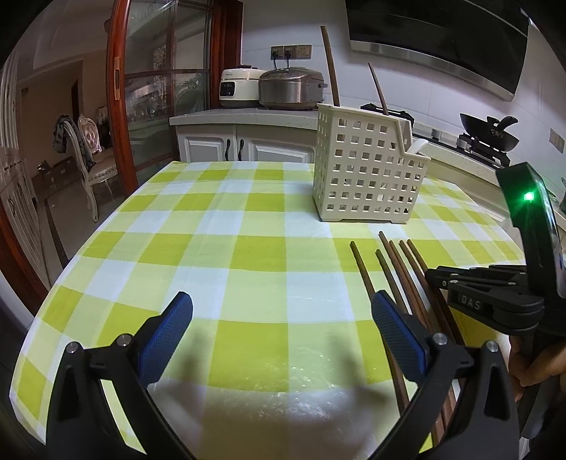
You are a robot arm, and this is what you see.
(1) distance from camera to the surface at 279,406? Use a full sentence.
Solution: The distance between the lens and the surface at 279,406 is 11.0 cm.
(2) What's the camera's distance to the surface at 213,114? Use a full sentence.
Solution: From the lens, the surface at 213,114 is about 75.3 cm away.
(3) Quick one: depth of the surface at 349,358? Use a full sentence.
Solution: The surface at 349,358 sits 13.9 cm from the camera.
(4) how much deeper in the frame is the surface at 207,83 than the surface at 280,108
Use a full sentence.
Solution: From the viewpoint, the surface at 207,83 is farther than the surface at 280,108 by approximately 30.0 cm.
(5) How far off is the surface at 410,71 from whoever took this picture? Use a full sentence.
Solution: The image puts the surface at 410,71 at a depth of 73.7 cm.
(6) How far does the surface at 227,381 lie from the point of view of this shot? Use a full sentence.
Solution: The surface at 227,381 has a depth from the camera of 12.2 cm.
